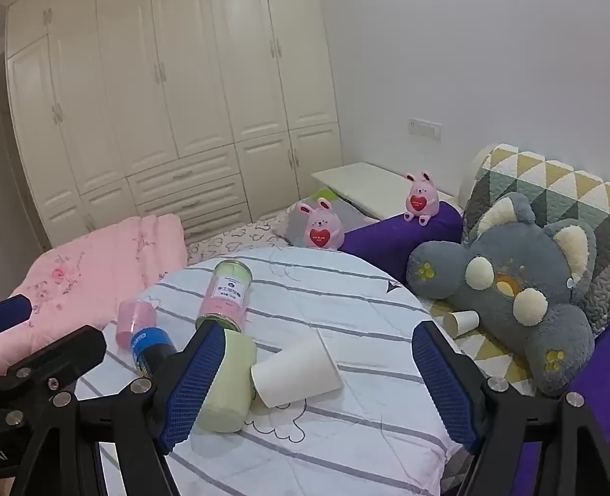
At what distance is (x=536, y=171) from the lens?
2.310 feet

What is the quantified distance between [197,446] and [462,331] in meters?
0.709

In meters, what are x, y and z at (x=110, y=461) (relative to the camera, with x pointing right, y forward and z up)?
(-0.239, 0.235, -0.256)

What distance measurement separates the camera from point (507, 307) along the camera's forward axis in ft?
2.061

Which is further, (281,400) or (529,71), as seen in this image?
(529,71)

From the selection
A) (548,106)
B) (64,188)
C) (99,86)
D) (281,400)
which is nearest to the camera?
(281,400)

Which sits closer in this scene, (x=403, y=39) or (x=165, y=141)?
(x=403, y=39)

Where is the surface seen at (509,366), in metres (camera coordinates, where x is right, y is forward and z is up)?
(0.524, 0.602, -0.308)

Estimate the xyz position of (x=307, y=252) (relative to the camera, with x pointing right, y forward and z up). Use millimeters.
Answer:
(4, 595, -8)

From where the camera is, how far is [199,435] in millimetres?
281

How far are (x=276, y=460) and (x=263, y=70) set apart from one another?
2.134m

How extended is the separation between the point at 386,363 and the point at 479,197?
2.560ft

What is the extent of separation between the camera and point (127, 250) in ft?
3.852

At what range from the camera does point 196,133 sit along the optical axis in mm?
1842

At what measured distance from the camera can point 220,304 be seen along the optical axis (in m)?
0.399

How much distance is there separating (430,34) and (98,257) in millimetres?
1808

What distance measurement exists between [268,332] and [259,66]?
6.370 ft

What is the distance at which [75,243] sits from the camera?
130.7cm

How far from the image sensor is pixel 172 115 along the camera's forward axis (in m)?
1.726

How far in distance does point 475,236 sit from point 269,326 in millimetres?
687

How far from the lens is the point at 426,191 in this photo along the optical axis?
899mm

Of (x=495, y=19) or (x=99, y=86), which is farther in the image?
(x=99, y=86)

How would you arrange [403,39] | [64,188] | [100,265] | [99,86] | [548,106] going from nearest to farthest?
[548,106], [100,265], [403,39], [99,86], [64,188]
